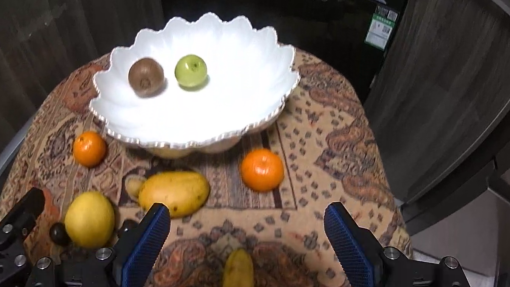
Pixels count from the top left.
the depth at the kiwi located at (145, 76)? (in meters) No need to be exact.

0.30

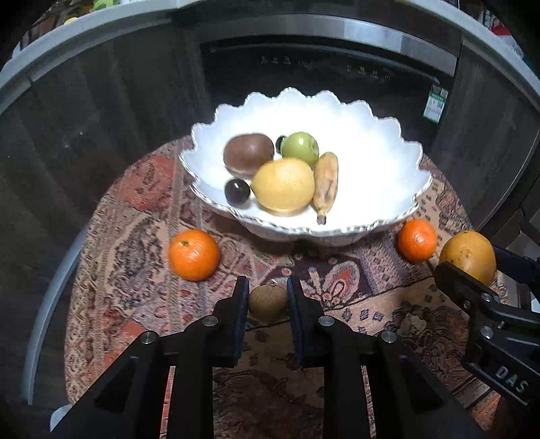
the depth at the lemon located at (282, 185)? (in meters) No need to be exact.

0.19

